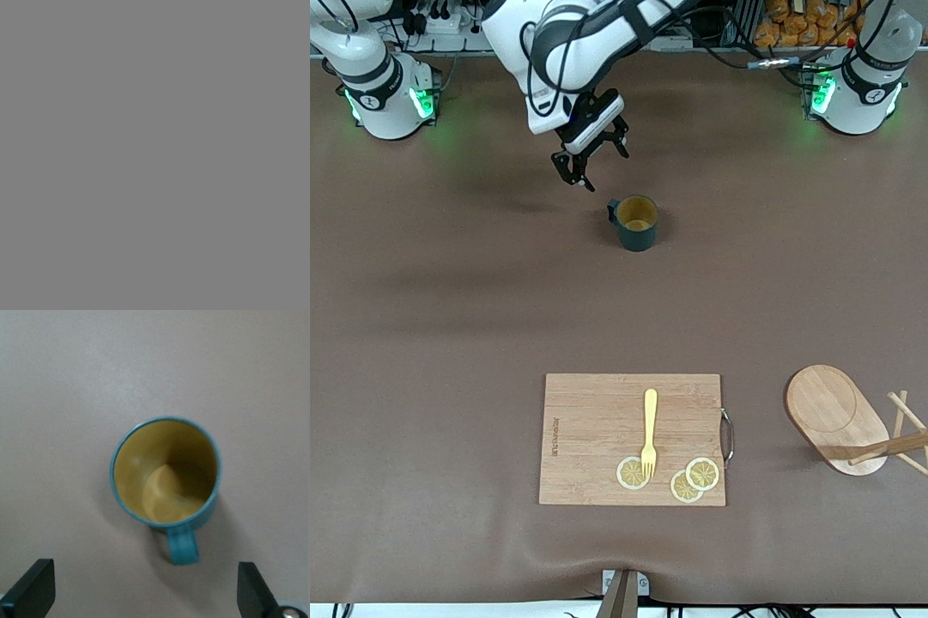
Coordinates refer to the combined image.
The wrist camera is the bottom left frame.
Prompt: Is the cup at (166, 480) on the gripper's line, within 2 centimetres?
Response: Nope.

Prompt: Report the depth value at the cup at (166, 480). Use centimeters. Reply in plain English.
Response: 31.8 centimetres or so.

